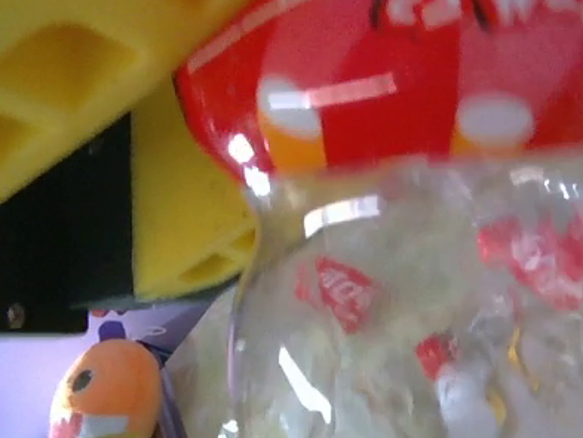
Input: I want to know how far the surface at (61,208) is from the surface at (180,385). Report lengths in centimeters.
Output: 50.5 cm.
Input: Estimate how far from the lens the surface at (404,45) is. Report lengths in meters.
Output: 0.061 m.
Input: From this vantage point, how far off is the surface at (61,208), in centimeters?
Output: 12.4 cm.
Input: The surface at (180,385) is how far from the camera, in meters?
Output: 0.596 m.
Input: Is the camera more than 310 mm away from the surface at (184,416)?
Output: Yep.
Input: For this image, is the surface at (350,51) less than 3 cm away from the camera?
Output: Nope.
